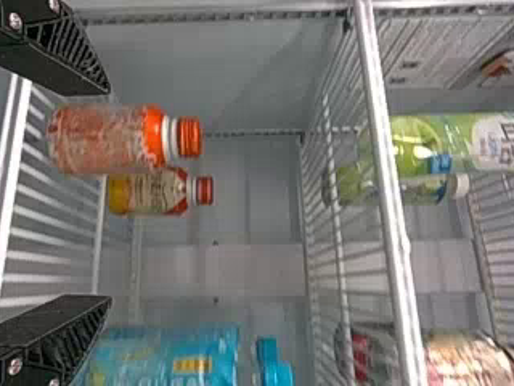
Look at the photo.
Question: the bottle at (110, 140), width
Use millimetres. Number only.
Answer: 56

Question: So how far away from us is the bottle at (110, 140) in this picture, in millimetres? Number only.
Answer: 297

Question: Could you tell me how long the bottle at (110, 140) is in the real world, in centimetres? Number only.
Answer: 13.1

